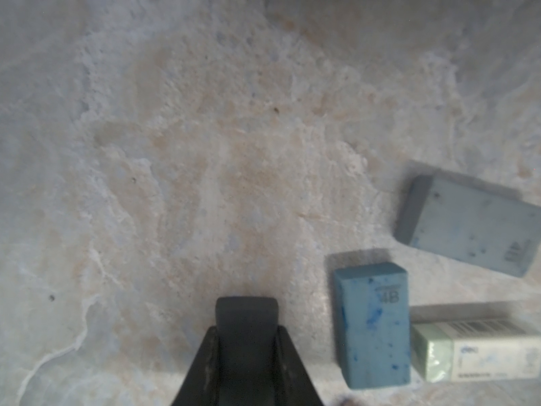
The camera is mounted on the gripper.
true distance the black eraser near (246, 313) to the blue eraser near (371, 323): 5 cm
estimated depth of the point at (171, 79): 8 cm
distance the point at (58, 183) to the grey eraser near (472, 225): 16 cm
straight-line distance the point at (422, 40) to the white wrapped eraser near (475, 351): 11 cm
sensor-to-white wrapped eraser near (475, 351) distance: 9 cm
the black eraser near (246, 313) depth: 9 cm
